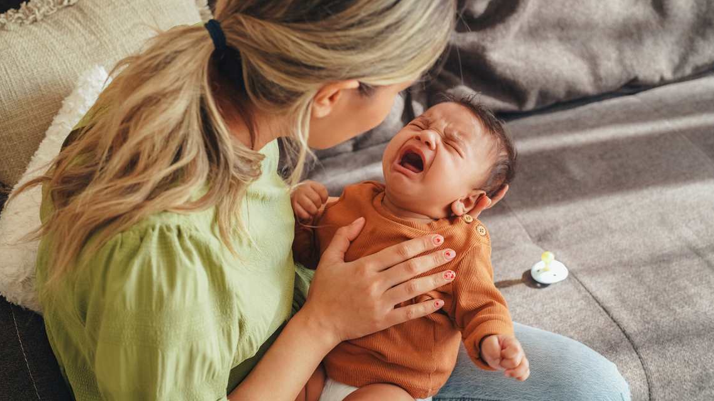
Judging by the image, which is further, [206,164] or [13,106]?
[13,106]

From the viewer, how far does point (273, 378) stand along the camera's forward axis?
3.06 ft

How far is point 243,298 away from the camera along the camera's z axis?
0.85 meters

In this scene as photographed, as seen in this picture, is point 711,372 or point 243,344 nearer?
point 243,344

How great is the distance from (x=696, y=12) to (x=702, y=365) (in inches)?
46.3

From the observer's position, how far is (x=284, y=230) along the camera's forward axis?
3.43 ft

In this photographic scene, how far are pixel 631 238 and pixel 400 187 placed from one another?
73 centimetres

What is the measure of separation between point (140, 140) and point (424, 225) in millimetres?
541

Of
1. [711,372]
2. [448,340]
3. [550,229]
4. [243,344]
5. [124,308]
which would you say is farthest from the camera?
[550,229]

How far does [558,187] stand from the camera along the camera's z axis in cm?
169

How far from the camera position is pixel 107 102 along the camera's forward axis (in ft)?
3.00

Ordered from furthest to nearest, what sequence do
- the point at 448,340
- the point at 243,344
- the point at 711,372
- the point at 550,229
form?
the point at 550,229
the point at 711,372
the point at 448,340
the point at 243,344

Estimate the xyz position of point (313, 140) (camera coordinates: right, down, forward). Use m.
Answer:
(-0.06, -0.09, 0.94)

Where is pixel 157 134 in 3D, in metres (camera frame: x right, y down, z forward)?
(-0.24, -0.08, 0.76)

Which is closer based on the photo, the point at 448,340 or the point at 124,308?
the point at 124,308

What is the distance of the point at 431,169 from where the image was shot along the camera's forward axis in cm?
113

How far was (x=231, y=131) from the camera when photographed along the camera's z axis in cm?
88

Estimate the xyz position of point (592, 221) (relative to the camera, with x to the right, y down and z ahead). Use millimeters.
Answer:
(576, 52, 1611)

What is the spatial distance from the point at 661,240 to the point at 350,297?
926mm

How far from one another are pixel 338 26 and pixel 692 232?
1.21 metres

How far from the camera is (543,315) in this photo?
1388 millimetres

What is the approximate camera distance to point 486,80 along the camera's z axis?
5.92ft

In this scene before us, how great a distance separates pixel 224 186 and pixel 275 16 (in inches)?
8.7
